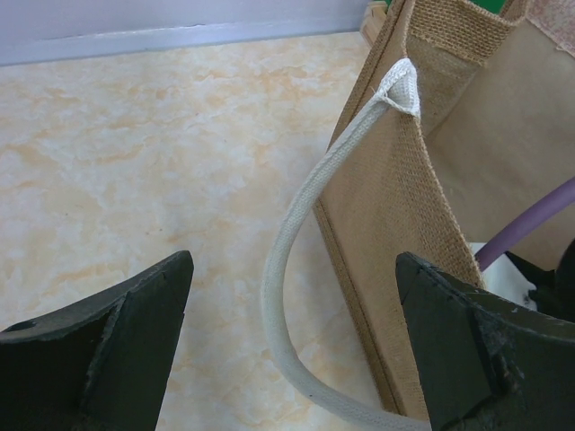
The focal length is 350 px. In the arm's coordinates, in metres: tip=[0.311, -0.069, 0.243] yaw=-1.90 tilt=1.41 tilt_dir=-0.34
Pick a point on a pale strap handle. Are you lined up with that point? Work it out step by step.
Pale strap handle: pixel (396, 93)
Where the gripper would land if lowered vertically: (274, 354)
Offset right in the picture ≈ 0.047 m
Offset up in the picture ≈ 0.078 m
Picture right, in the arm's axes = (cos(yaw), sin(yaw)) = (cos(-1.90), sin(-1.90)) = (-0.323, -0.946)
Picture up, in the arm's axes = (-sin(yaw), cos(yaw)) = (0.946, -0.323)
Move = offset right × picture right + offset up × picture up = 0.047 × (-0.323, -0.946) + 0.078 × (0.946, -0.323) = (0.059, -0.070) m
New position = tip + move = (0.311, -0.069) + (0.059, -0.070) = (0.370, -0.139) m
Length of the move = √(0.059² + (-0.070)²) = 0.092 m
Lined up (within 0.02 m)? 0.092 ≥ 0.02, so no
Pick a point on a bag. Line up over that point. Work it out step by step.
Bag: pixel (429, 186)
Where the gripper would land if lowered vertically: (274, 354)
Offset right in the picture ≈ 0.061 m
Offset up in the picture ≈ 0.035 m
Picture right, in the arm's axes = (cos(yaw), sin(yaw)) = (cos(-1.90), sin(-1.90)) = (-0.323, -0.946)
Picture up, in the arm's axes = (-sin(yaw), cos(yaw)) = (0.946, -0.323)
Move = offset right × picture right + offset up × picture up = 0.061 × (-0.323, -0.946) + 0.035 × (0.946, -0.323) = (0.013, -0.069) m
New position = tip + move = (0.311, -0.069) + (0.013, -0.069) = (0.324, -0.138) m
Length of the move = √(0.013² + (-0.069)²) = 0.070 m
Lined up before the move (within 0.02 m)? 0.070 ≥ 0.02, so no
